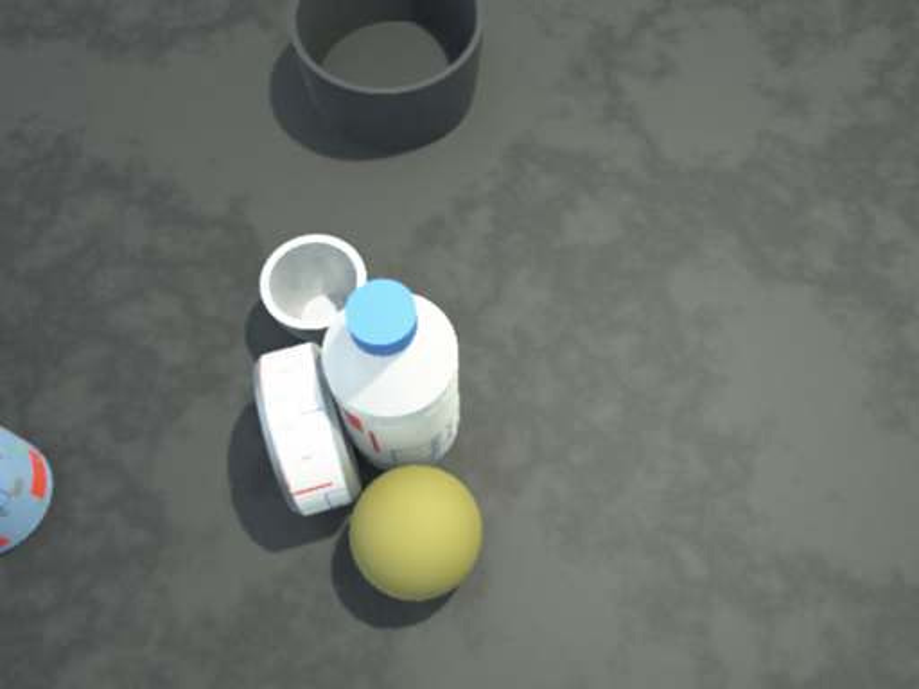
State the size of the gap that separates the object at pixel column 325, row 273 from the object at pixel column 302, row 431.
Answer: 0.9 centimetres.
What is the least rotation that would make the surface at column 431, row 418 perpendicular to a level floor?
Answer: 0°.
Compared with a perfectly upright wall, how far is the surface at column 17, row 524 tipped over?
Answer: 0°.
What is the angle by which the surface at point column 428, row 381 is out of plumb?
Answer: 32°.
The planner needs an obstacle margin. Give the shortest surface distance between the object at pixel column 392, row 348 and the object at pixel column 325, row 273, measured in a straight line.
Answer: 2.0 centimetres.
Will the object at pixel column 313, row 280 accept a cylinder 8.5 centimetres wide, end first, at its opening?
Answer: Nope.
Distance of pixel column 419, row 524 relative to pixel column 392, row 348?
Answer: 9.4 centimetres.
